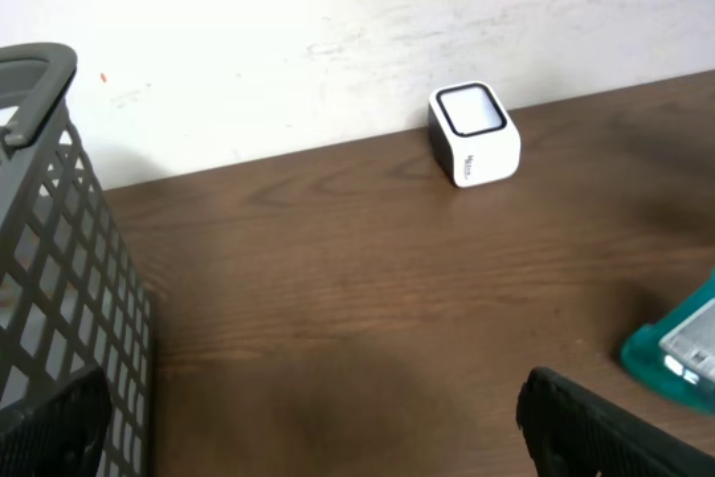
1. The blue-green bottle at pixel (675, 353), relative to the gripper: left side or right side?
Right
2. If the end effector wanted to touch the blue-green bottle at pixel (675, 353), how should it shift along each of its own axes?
Right: 26.3 cm, down: 13.6 cm, forward: 16.9 cm
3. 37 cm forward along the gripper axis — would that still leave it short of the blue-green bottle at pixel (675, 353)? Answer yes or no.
No
